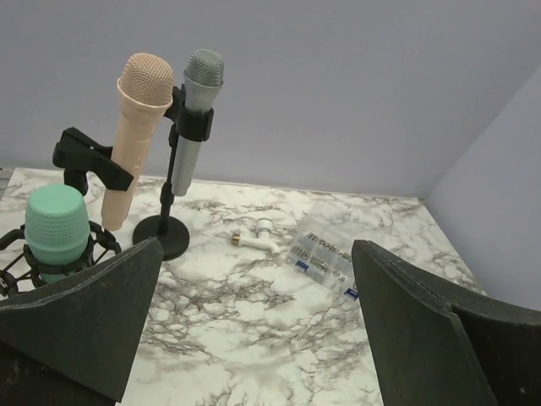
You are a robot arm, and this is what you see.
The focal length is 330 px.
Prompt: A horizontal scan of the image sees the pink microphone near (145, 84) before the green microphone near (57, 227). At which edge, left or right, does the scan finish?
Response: left

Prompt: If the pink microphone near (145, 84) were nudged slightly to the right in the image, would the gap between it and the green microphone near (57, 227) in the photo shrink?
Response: no

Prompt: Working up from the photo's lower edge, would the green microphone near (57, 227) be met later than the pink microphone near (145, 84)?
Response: no

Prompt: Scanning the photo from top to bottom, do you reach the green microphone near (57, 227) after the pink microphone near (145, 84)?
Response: yes

